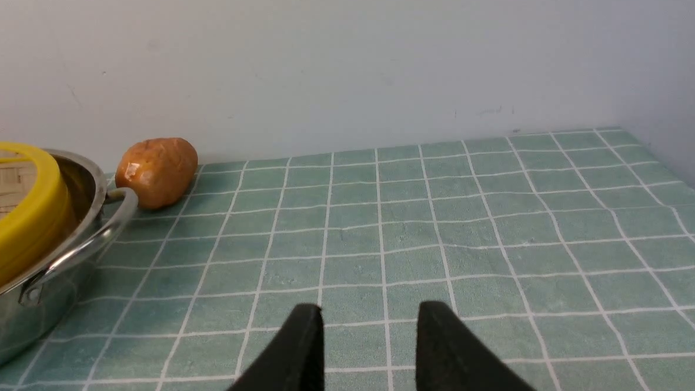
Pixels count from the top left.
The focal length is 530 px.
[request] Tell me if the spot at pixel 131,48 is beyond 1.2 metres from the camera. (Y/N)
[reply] N.
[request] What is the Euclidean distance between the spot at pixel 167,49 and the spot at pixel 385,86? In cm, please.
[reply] 22.6
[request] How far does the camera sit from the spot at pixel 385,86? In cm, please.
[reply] 56.5
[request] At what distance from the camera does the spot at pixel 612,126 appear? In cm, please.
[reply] 58.5
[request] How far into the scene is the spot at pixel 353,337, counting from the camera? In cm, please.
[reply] 35.3
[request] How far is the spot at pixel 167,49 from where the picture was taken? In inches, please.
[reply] 21.5
